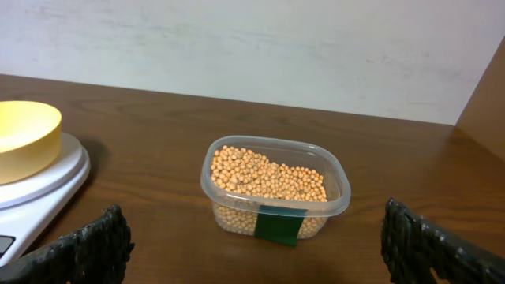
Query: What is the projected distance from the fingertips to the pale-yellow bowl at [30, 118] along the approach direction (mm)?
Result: About 223 mm
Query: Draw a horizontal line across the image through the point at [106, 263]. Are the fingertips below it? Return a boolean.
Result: False
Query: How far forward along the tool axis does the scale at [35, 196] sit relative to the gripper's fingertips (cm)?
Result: About 14.6 cm
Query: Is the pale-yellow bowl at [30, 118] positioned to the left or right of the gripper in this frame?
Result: Left
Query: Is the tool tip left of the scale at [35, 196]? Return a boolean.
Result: False
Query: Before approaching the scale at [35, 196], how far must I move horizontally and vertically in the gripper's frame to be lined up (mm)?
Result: Left 227 mm / down 94 mm
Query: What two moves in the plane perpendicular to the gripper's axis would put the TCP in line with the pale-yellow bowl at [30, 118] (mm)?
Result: Left 274 mm / down 35 mm
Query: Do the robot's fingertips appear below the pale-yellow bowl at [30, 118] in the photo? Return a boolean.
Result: True
